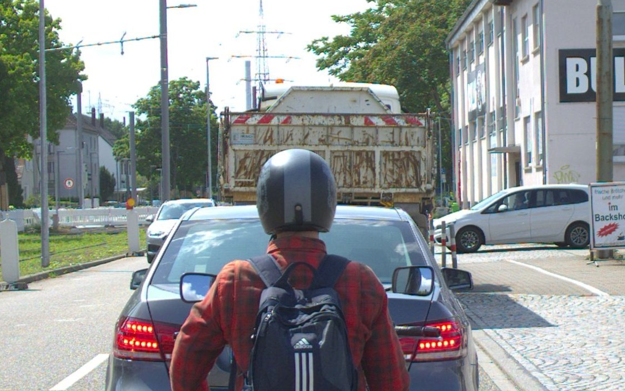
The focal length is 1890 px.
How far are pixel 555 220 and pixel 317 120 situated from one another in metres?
25.4

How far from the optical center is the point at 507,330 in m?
20.5

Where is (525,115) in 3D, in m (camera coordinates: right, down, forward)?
(6.76, -2.52, 59.94)

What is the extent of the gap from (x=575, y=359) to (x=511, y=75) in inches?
1889

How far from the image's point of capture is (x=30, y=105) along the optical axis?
7644cm

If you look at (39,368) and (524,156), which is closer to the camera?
(39,368)

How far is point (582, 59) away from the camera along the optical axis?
164 ft

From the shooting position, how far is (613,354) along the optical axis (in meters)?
17.1

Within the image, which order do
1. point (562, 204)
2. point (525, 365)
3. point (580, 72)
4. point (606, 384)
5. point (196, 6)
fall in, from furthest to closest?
point (196, 6), point (580, 72), point (562, 204), point (525, 365), point (606, 384)

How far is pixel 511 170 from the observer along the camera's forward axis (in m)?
68.5

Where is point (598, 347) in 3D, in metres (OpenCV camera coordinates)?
(2.71, 1.43, 17.85)

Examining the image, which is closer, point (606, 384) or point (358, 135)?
point (606, 384)

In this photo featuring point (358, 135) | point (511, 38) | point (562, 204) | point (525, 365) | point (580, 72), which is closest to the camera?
point (525, 365)

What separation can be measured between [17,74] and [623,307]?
55.0m

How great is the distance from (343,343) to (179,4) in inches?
2603

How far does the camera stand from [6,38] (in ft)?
244

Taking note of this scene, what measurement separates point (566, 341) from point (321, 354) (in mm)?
13787

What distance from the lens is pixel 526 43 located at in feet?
197

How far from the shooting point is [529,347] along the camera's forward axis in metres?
18.4

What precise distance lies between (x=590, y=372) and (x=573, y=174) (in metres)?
34.8

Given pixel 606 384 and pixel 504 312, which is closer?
pixel 606 384

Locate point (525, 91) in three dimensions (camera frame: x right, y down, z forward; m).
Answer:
(6.76, -3.26, 59.91)

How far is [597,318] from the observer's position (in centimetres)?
2180
